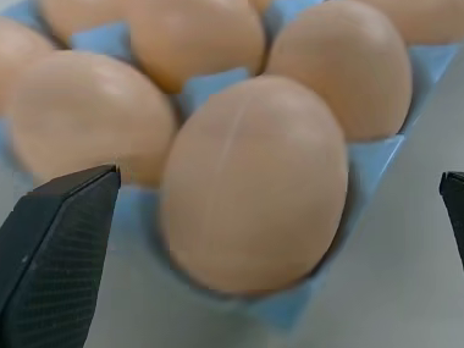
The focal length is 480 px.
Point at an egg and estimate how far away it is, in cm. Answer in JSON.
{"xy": [254, 186], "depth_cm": 9.3}
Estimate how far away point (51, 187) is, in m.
0.081
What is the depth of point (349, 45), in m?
0.128
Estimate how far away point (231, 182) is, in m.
0.094
